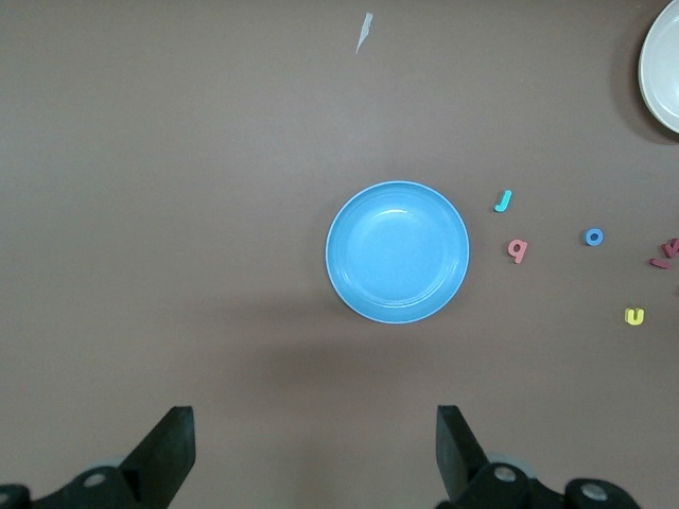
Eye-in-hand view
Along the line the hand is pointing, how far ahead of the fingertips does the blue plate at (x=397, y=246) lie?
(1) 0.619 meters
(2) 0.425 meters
2
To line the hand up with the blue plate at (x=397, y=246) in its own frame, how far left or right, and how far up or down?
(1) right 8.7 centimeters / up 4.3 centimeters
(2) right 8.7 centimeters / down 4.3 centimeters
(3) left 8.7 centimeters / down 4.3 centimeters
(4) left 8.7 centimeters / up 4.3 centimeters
1
